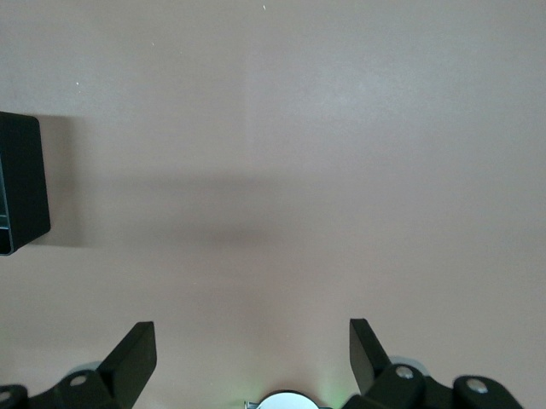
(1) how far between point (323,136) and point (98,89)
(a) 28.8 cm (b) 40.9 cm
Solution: b
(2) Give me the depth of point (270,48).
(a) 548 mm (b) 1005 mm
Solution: a
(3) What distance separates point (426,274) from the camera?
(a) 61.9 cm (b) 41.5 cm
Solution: a
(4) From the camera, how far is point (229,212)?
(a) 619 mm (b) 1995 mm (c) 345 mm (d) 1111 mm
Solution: a
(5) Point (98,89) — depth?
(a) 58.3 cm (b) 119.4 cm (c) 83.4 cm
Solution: a
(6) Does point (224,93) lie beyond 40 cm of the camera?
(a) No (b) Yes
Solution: b
